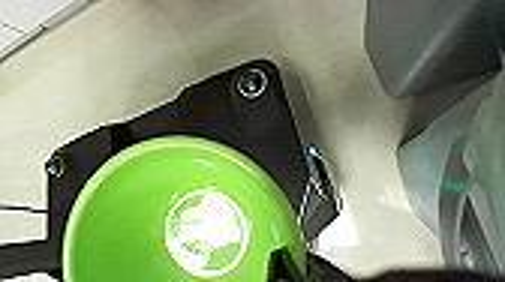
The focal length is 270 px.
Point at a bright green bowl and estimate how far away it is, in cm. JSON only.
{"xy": [187, 217], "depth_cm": 17.3}
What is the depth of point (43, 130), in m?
1.14
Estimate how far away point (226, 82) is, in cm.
52.2
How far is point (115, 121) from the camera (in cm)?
99.1
